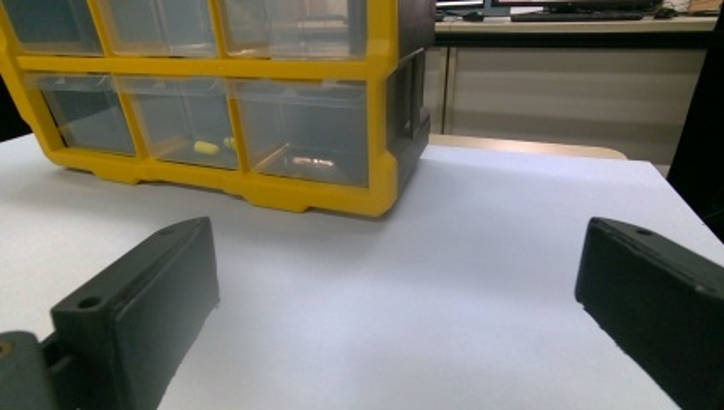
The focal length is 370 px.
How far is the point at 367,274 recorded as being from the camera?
0.238 meters

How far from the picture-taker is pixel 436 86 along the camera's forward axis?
4.741 ft

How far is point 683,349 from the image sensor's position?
0.215 feet

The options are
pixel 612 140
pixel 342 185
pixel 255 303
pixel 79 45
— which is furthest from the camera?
pixel 612 140

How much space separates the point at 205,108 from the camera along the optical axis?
31.1 centimetres

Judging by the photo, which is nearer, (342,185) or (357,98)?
(357,98)

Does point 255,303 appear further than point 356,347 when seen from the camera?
Yes

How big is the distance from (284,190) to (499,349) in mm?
196

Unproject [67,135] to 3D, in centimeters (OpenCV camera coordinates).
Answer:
(-31.5, -7.3, 39.4)

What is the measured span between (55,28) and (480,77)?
130.2 centimetres

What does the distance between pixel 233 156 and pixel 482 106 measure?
1.282 meters

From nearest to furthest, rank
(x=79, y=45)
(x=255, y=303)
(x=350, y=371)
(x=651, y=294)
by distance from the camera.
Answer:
(x=651, y=294), (x=350, y=371), (x=255, y=303), (x=79, y=45)

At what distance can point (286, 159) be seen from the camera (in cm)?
30.8

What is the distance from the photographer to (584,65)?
1241 mm

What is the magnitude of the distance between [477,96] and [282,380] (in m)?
1.414

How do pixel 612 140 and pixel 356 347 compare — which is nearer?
pixel 356 347

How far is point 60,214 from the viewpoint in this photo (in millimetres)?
322

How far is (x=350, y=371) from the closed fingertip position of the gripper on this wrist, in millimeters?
98

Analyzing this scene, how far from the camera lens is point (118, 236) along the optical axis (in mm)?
286

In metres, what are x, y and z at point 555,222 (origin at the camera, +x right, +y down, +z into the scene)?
(0.146, 0.014, 0.278)

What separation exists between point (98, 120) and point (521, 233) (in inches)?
15.88

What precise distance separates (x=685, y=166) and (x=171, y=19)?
1.170 m

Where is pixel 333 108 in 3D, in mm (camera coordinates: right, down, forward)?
(-20, -70, 270)

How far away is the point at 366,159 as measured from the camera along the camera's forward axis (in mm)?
278

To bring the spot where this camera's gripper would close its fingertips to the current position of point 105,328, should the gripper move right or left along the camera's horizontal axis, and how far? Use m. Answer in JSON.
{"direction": "left", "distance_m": 0.048}

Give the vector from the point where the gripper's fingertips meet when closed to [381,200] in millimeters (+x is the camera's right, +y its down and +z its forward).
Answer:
(6, -9, 164)

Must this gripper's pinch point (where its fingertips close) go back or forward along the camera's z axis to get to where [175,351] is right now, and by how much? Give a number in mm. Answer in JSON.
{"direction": "back", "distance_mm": 39}
